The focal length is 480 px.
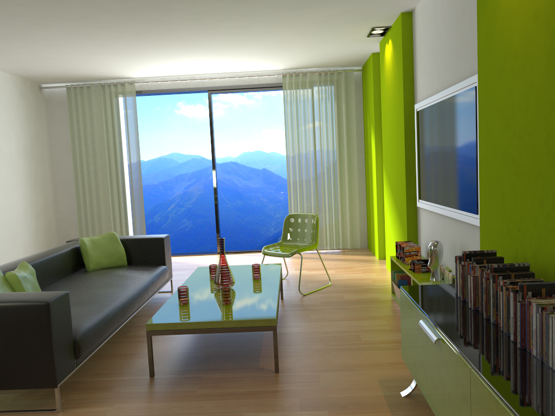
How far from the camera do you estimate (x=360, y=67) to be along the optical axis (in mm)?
6920

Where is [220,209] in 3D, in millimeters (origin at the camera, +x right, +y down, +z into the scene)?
(-1573, 53, 13346)

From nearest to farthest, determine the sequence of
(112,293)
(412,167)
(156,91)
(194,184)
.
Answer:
1. (112,293)
2. (412,167)
3. (156,91)
4. (194,184)

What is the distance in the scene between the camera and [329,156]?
6944 mm

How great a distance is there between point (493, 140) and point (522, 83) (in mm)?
404

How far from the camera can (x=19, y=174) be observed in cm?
633

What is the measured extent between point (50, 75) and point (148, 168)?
21.1 feet

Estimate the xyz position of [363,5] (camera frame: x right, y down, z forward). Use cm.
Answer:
(75, -176, 419)

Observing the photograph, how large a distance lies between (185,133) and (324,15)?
29.9 feet

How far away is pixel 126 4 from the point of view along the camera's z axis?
12.7 feet

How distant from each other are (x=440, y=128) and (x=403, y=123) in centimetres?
92

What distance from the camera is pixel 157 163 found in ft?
42.3

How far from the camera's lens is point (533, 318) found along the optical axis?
165 cm

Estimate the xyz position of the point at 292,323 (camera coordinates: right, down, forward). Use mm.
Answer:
(125, 939, 3899)

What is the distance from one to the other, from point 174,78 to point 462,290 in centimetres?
573

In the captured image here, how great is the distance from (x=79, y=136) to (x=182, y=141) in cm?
608

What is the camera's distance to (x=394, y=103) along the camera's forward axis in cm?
491

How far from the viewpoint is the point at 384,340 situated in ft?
11.2

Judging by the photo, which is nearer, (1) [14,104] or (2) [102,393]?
(2) [102,393]

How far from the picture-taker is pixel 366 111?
22.0 ft

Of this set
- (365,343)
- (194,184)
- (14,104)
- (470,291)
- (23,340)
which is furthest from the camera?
(194,184)

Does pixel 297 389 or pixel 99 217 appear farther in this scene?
pixel 99 217

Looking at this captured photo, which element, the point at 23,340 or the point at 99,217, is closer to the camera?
the point at 23,340
